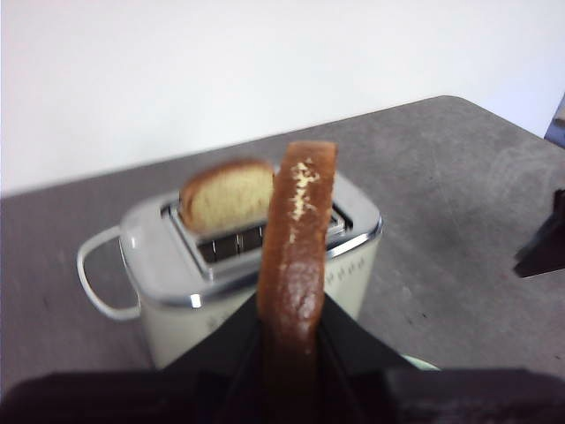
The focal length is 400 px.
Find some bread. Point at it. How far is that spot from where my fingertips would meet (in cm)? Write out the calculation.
Where the fingertips would meet: at (288, 293), depth ≈ 13.3 cm
Bread: at (228, 196), depth ≈ 41.0 cm
Ahead = object depth - fingertip depth = 41.0 - 13.3 = 27.7 cm
Right of the fingertips ≈ -6.2 cm
Down from the fingertips ≈ -4.3 cm
Total distance = sqrt(ahead^2 + right^2 + down^2) = sqrt(27.7^2 + (-6.2)^2 + (-4.3)^2) = 28.7 cm
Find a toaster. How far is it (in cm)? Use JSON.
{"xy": [191, 278], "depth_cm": 34.2}
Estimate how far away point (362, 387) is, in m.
0.07
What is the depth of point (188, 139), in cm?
82.7
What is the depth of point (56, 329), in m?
0.51
